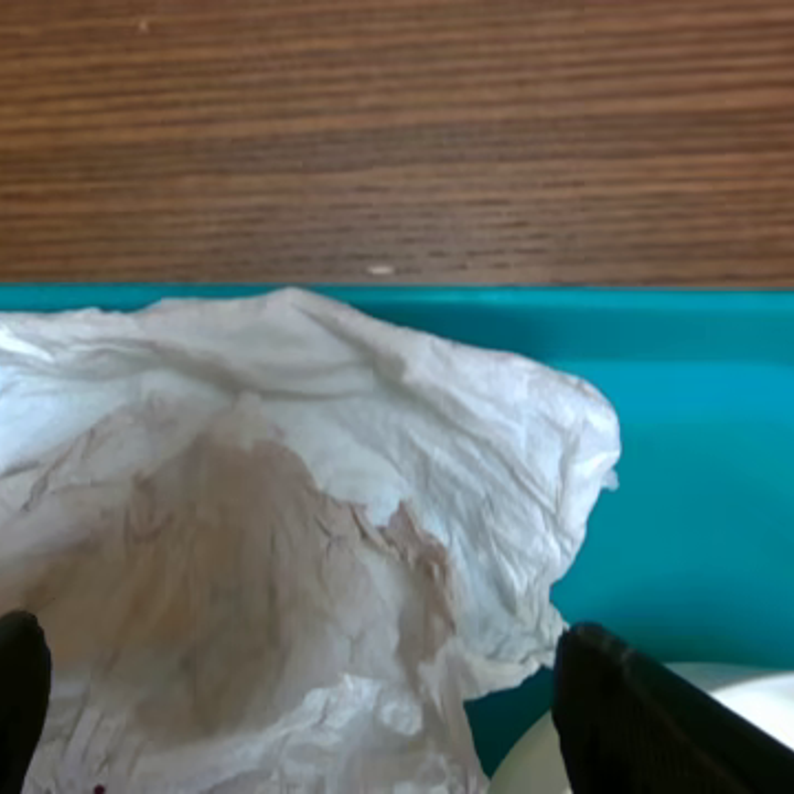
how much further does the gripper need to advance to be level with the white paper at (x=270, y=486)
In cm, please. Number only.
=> 4.5
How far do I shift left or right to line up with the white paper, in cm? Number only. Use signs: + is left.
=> +0.6
